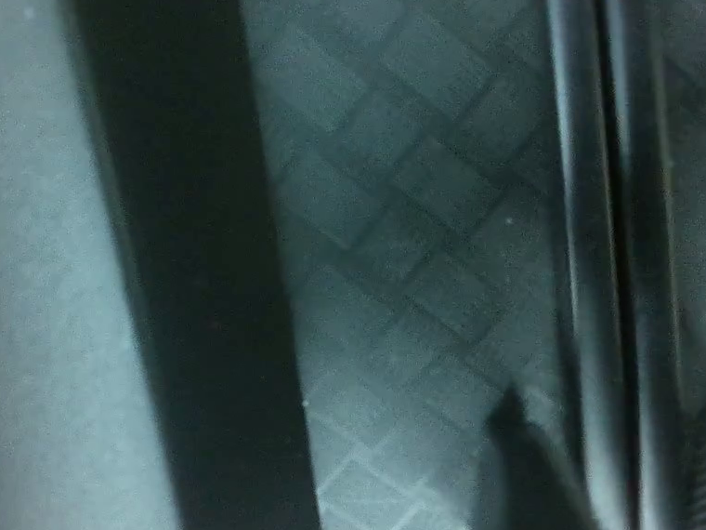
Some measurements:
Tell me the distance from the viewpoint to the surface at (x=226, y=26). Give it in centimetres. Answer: The depth is 9.1cm.
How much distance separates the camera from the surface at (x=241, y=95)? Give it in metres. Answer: Maybe 0.093m.
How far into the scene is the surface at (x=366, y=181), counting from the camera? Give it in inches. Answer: The surface at (x=366, y=181) sits about 4.0in away.
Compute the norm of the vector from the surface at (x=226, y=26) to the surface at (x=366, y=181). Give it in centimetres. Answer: That's roughly 2.5cm.
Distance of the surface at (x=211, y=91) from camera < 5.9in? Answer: Yes
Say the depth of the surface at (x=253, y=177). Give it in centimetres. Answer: I'd estimate 9.5cm.
